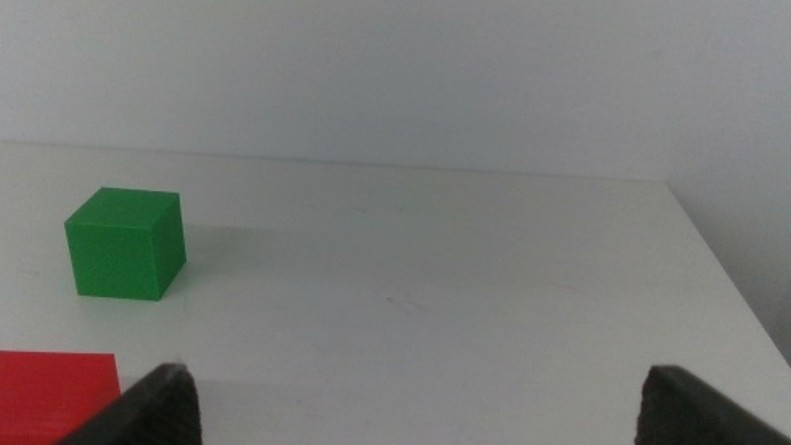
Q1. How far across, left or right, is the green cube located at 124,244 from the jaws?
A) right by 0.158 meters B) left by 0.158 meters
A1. B

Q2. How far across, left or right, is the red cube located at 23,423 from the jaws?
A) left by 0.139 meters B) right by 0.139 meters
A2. A

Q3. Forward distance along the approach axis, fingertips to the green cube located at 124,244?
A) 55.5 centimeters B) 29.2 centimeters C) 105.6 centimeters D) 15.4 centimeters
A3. B

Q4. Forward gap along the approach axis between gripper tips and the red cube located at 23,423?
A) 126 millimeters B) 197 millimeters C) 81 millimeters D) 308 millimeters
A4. A

